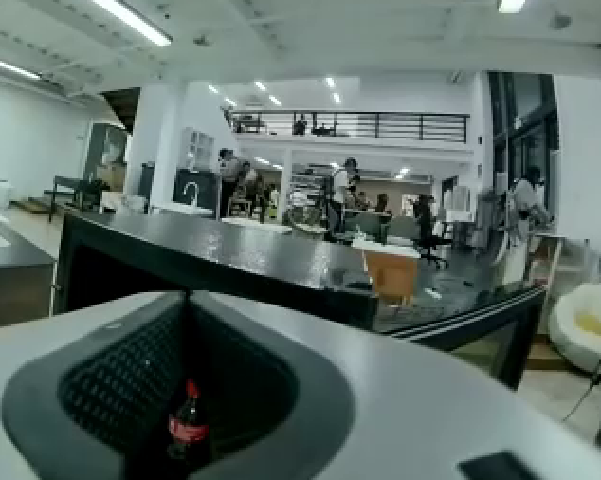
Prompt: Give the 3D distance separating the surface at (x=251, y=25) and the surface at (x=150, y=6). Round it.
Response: 1.2 m

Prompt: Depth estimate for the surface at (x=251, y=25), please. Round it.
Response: 2.4 m

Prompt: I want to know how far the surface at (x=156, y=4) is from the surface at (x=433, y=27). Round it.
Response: 3.0 m

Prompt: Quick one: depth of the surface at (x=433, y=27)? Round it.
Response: 2.6 m

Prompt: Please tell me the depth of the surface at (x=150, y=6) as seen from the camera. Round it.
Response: 2.1 m

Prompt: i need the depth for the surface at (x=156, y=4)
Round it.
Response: 2.0 m

